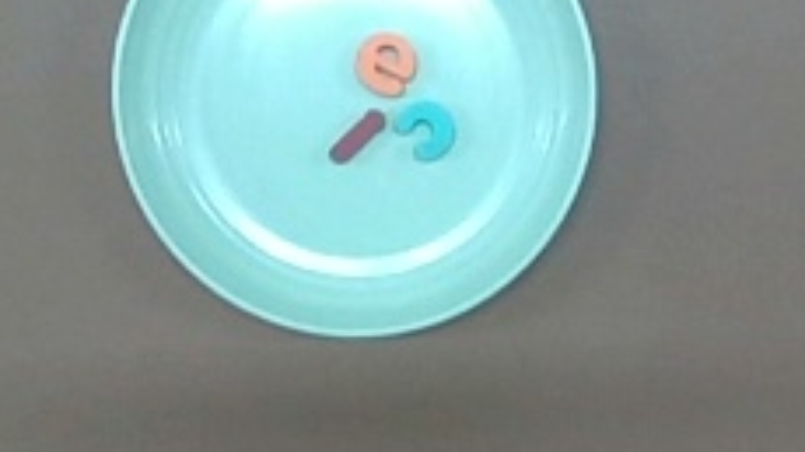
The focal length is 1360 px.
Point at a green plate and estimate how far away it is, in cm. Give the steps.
Position in the image: (351, 50)
Opposite edges: (113, 92), (596, 92)
Size in the image = 596 - 113 = 483 px
True size: about 19.7 cm
Distance = focal length * true size / size in the image = 1360 * 19.7 / 483 = 55.5 cm
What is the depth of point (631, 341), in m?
0.590
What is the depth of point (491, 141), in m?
0.573
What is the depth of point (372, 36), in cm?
56.7
